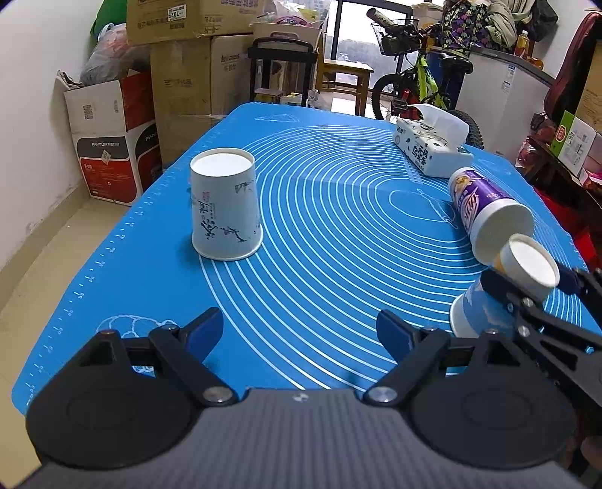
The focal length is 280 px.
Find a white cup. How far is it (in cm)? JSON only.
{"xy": [226, 221], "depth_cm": 21.0}
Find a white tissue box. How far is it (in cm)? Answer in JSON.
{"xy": [423, 145], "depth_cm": 38.0}
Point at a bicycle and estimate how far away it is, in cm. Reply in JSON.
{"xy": [412, 85], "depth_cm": 122.3}
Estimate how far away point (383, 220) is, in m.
0.295
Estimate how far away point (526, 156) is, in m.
0.975
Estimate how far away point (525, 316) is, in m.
0.113
